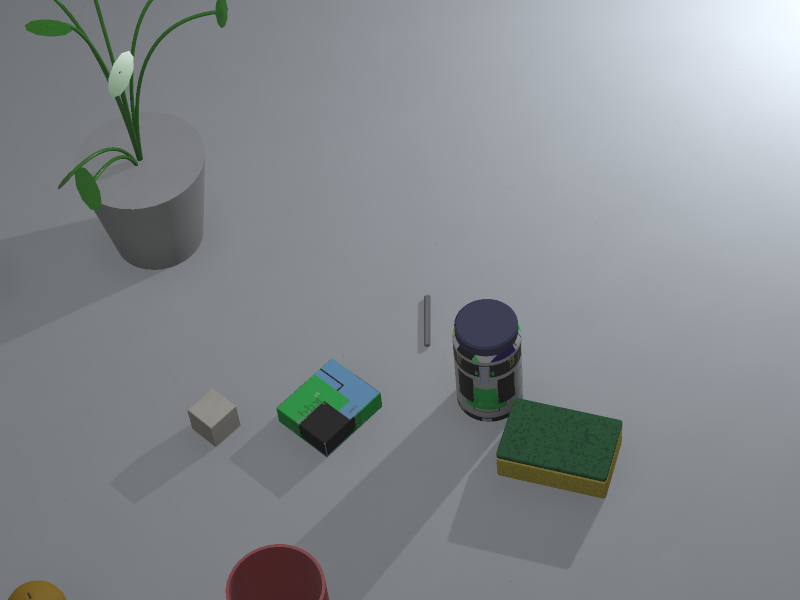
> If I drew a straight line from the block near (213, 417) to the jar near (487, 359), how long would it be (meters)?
approx. 0.29 m
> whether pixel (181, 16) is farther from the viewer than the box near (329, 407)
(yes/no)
yes
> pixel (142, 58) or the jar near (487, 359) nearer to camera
the jar near (487, 359)
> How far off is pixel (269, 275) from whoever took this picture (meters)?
approx. 2.08 m
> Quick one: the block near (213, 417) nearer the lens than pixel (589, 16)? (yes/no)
yes
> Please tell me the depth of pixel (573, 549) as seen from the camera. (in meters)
approx. 1.84 m
